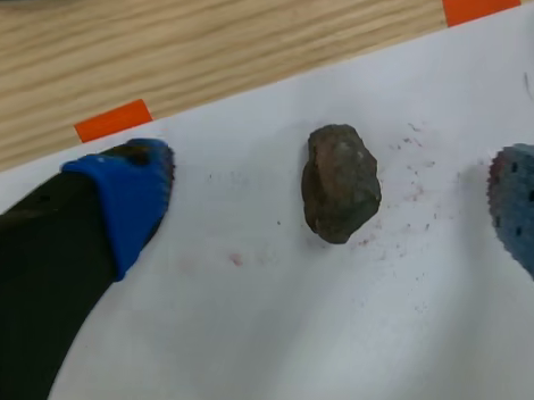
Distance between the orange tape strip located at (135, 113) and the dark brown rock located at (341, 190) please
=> 57 millimeters
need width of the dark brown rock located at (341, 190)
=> 20 millimeters
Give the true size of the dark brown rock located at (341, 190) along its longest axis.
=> 29 millimeters
